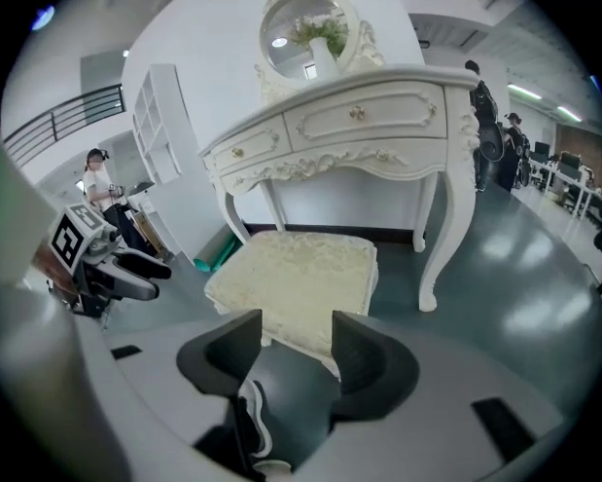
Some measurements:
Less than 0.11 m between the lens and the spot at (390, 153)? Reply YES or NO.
NO
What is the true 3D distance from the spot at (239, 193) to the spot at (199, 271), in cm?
96.8 cm
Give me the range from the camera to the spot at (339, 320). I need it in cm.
8.3 cm
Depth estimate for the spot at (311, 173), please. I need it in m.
0.411 m
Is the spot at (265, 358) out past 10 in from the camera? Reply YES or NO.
YES
